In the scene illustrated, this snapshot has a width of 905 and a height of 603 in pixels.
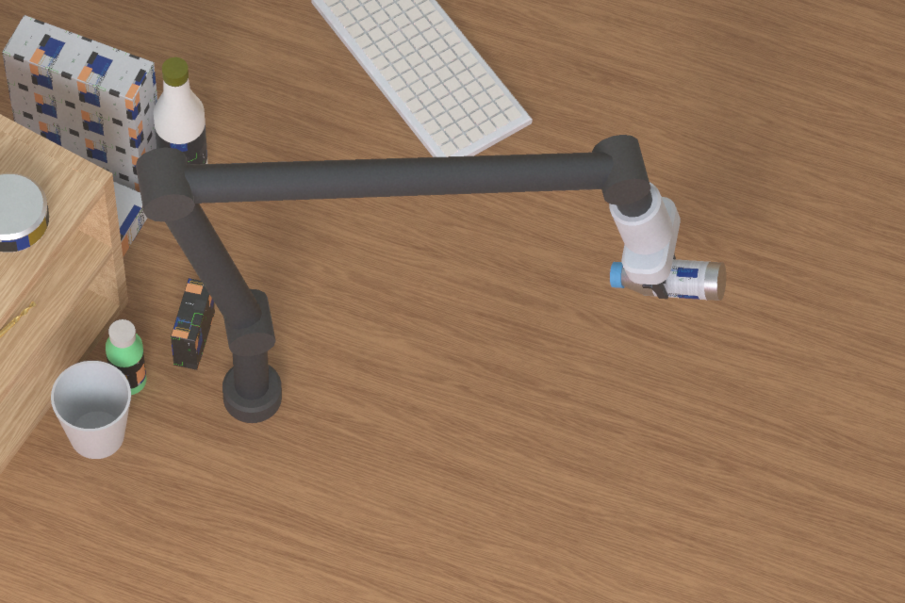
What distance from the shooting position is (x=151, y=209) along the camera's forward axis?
297.2cm

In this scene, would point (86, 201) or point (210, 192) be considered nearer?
point (210, 192)

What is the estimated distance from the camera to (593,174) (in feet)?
10.258

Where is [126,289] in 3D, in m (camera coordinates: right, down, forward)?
(-0.384, -0.014, 3.463)

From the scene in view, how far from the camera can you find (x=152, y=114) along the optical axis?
3.473 meters

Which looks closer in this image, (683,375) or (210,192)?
(210,192)

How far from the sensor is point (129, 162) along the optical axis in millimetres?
3504

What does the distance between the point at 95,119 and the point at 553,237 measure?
569mm

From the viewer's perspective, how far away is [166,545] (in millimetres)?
3336

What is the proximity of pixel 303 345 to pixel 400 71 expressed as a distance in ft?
1.303

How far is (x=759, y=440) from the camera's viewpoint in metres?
3.428

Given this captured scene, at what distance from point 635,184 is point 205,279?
47.2 cm

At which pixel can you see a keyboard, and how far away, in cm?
[427, 73], 364.6 cm

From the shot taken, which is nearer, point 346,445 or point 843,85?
point 346,445

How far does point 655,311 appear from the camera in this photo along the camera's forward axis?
3.509 m

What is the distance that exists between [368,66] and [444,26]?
0.112m

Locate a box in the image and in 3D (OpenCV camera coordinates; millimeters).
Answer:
[82, 96], at (-431, -239, 3416)

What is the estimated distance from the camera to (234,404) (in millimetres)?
3391

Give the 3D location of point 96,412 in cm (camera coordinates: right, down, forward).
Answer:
(-41.4, 12.9, 341.3)
